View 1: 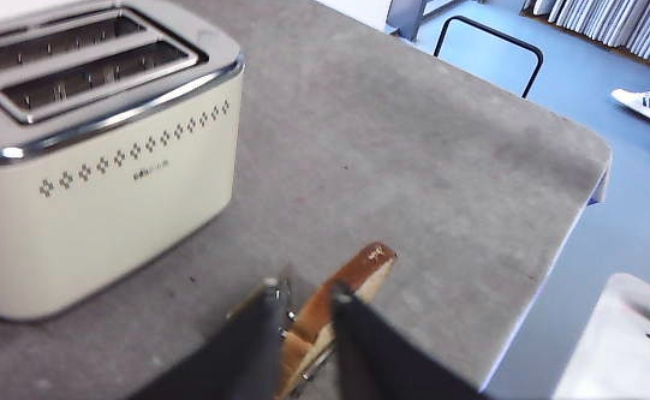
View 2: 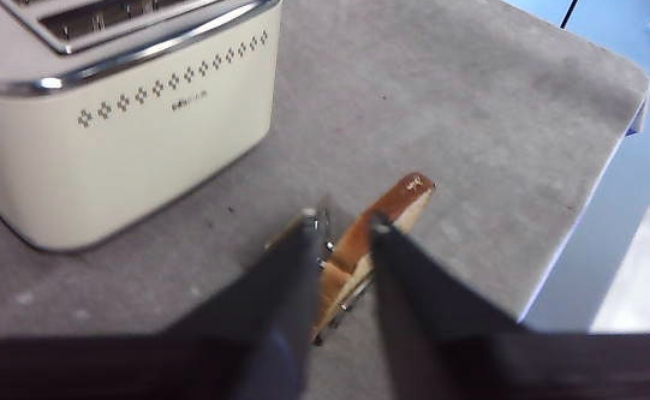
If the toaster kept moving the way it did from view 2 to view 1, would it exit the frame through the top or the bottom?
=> the bottom
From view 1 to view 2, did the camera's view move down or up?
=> down
